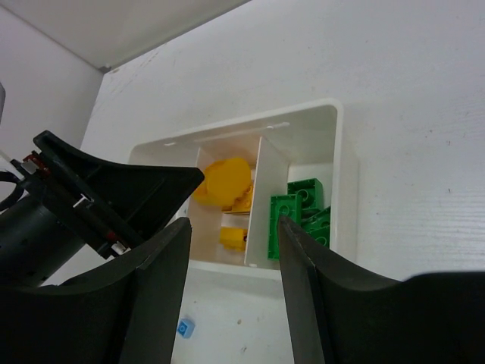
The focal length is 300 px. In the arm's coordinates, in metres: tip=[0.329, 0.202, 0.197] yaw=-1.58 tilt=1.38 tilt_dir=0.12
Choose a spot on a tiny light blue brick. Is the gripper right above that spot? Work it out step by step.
Tiny light blue brick: pixel (186, 327)
Spot straight below the gripper: (347, 273)
Offset right in the picture ≈ -0.196 m
Offset up in the picture ≈ -0.043 m
Picture right, in the arm's axes = (cos(yaw), sin(yaw)) = (cos(-1.58), sin(-1.58)) = (-0.009, -1.000)
Picture up, in the arm's axes = (-sin(yaw), cos(yaw)) = (1.000, -0.009)
Move = offset right × picture right + offset up × picture up = -0.196 × (-0.009, -1.000) + (-0.043) × (1.000, -0.009) = (-0.041, 0.196) m
New position = tip + move = (0.329, 0.202) + (-0.041, 0.196) = (0.288, 0.398) m
Distance to move = √((-0.041)² + 0.196²) = 0.200 m
Lined up (within 0.02 m)? 0.200 ≥ 0.02, so no
